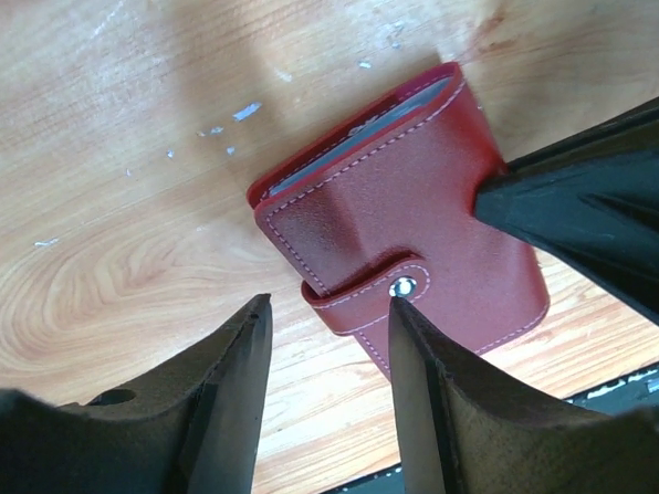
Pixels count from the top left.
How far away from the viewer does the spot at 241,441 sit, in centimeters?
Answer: 9.5 cm
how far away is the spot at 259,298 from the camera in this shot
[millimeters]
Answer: 140 mm
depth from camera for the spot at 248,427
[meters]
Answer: 0.102 m
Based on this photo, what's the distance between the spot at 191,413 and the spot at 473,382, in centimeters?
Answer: 4.6 cm
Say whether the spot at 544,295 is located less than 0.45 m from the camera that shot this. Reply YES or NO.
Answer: YES
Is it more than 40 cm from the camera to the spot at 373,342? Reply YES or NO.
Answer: NO
